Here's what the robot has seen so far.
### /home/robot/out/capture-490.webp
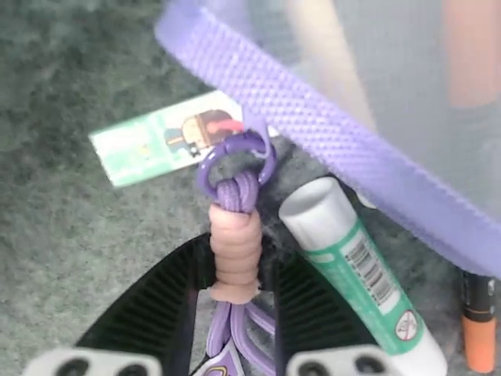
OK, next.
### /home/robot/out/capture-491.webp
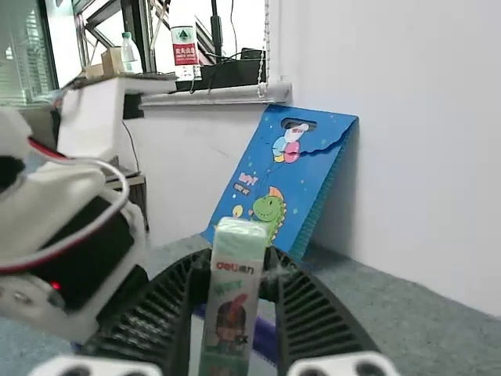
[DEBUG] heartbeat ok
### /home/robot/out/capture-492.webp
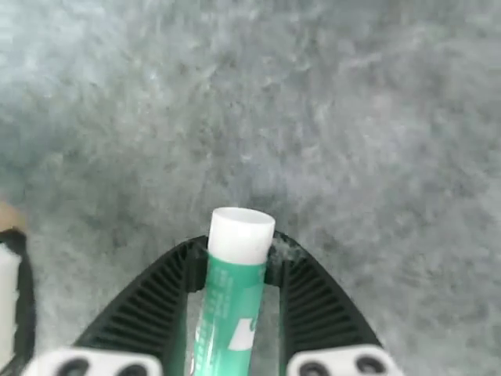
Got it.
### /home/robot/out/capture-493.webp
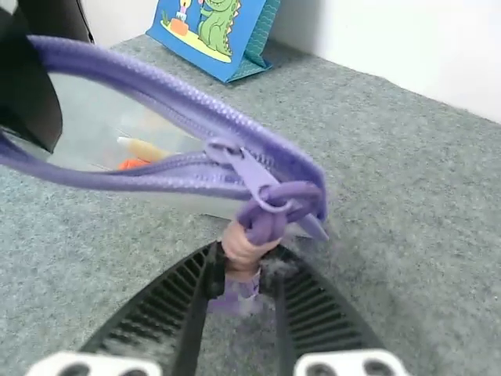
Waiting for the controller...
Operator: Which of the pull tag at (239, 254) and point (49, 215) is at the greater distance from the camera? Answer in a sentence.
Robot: Point (49, 215) is more distant.
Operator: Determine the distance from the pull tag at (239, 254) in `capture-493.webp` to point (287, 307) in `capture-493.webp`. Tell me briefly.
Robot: Around 2.6 cm.
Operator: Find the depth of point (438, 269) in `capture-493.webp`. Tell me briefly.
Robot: Close to 26.0 cm.
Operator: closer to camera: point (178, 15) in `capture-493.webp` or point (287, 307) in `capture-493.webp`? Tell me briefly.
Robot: point (287, 307) in `capture-493.webp`
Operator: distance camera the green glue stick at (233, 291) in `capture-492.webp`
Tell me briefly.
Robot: Estimated at 11.1 cm.
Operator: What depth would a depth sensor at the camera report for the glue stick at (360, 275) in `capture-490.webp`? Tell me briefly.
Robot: Approximately 10.1 cm.
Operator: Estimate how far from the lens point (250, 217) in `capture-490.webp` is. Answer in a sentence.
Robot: I'd say 10.4 cm.
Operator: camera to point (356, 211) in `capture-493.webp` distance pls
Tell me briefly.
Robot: Roughly 30.2 cm from the viewpoint.
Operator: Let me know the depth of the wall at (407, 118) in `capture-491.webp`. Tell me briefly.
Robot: 44.3 cm or so.
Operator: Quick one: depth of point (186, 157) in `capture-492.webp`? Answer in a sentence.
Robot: The depth is 12.6 cm.
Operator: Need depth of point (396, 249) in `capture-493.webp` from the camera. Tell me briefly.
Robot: 27.4 cm from the camera.
